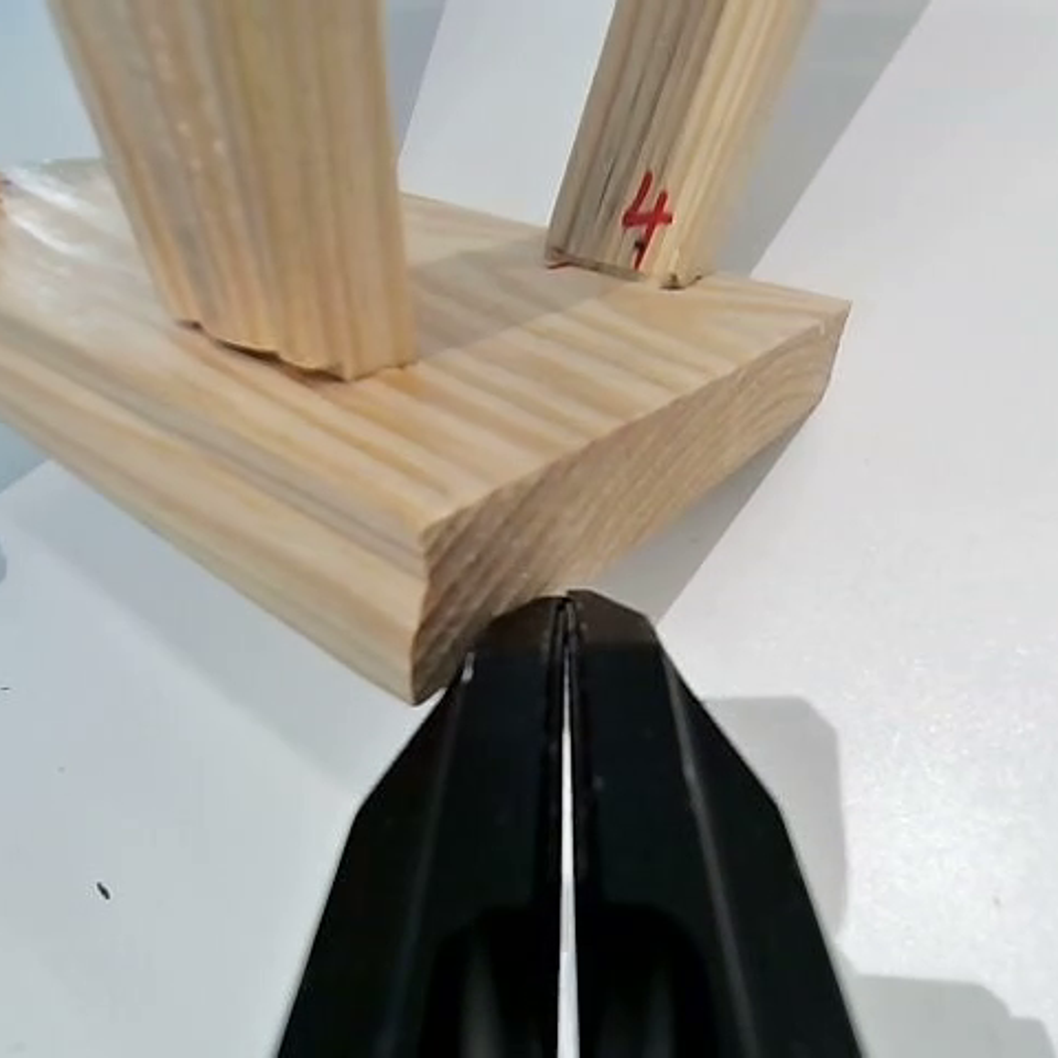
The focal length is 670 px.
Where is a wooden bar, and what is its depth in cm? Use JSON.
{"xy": [691, 71], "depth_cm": 13.1}
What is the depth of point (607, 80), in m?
0.142
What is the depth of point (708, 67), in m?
0.130
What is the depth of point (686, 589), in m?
0.168
